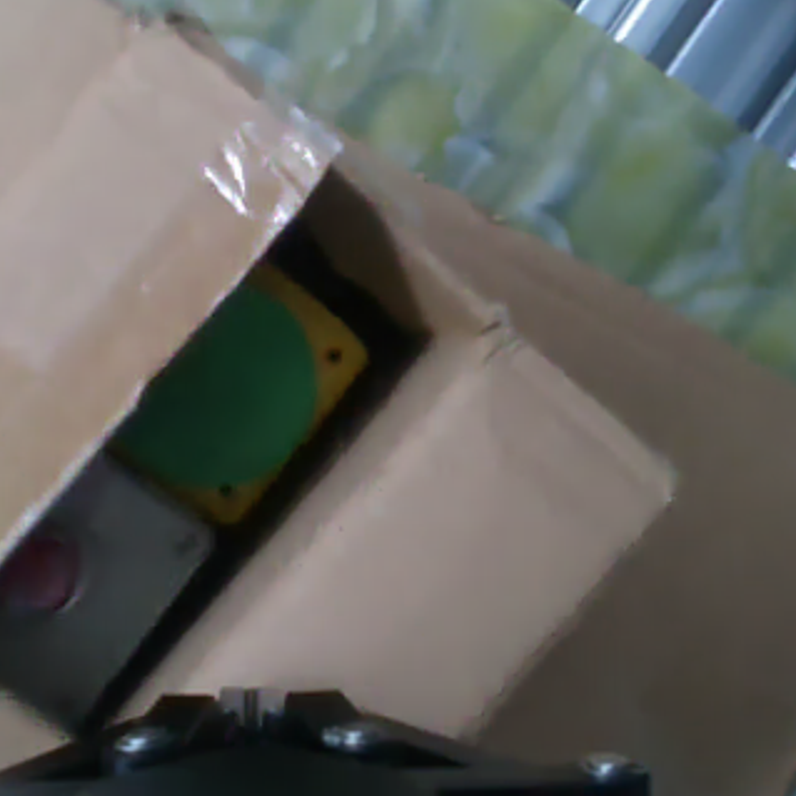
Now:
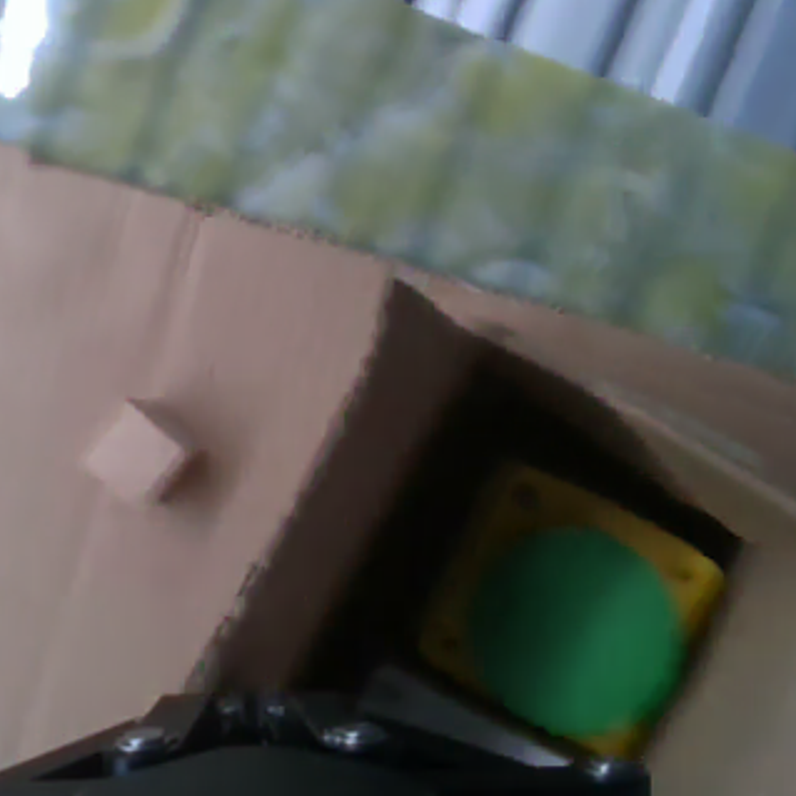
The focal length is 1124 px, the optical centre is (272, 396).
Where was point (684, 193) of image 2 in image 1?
[438, 9]
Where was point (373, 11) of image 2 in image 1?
out of view
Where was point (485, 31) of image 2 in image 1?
out of view
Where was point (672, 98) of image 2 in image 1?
out of view
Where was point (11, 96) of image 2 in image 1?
out of view
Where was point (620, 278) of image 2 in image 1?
[357, 83]
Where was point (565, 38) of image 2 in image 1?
out of view
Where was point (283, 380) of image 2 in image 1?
out of view
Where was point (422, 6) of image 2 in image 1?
out of view
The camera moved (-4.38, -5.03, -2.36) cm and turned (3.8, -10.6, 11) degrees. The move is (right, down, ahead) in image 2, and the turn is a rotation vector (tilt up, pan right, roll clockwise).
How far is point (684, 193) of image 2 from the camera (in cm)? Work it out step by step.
Match in image 1: (438, 9)
Lens distortion: small
Without the rotation = (438, 9) rotated by (-3.8, 10.6, -11) degrees = (579, 32)
Disparity in y = 32 - 193 = -161 px
Pixels from centre = 32 - 396 = -364 px
Depth = (focal length · move down - pixels from centre · move ahead) / disparity = (1124 · (-5.03) - (-364) · (-2.36)) / (-161) = (-5653.72 - 859.04) / (-161) = -6512.76 / (-161) = 40.5 cm
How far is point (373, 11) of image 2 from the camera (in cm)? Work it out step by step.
Match in image 1: out of view, so can't triangulate
Depth by eye ≈ 42.6 cm
